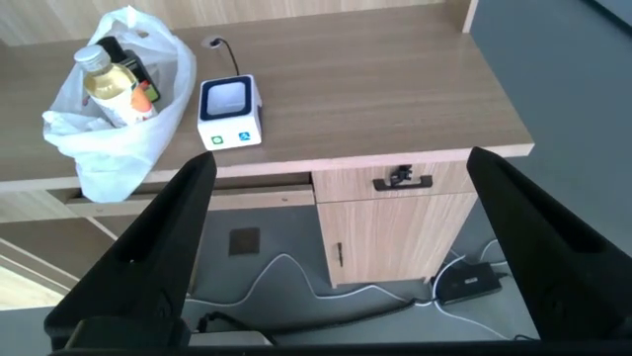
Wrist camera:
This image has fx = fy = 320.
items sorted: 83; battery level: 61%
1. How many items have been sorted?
83 items
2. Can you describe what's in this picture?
Between two black gripper fingers is a wood-grain desk holding a white plastic bag of bottles and a small white device with a dark-framed window, with a small cabinet and cables below.
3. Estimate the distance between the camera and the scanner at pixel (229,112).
The camera is 528 millimeters from the scanner at pixel (229,112).
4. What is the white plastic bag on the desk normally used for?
It's normally used for carrying shopping or other small items.
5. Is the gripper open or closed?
It's open.
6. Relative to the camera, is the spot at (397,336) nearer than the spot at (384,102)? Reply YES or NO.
NO.
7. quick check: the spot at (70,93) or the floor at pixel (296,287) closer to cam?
The spot at (70,93).
